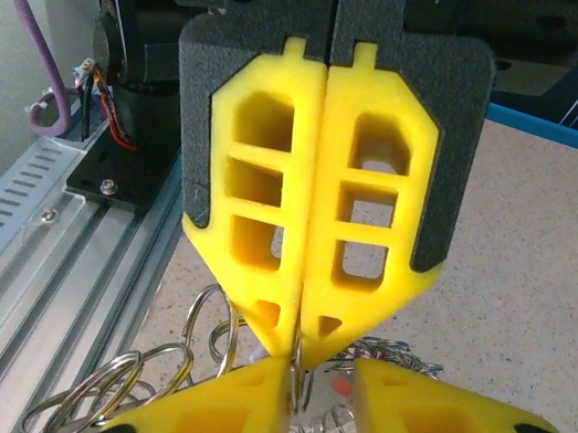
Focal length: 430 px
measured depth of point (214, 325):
32.3cm
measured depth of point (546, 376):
35.4cm
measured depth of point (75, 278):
32.6cm
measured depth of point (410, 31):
6.5cm
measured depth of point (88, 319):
30.9cm
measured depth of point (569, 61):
9.6cm
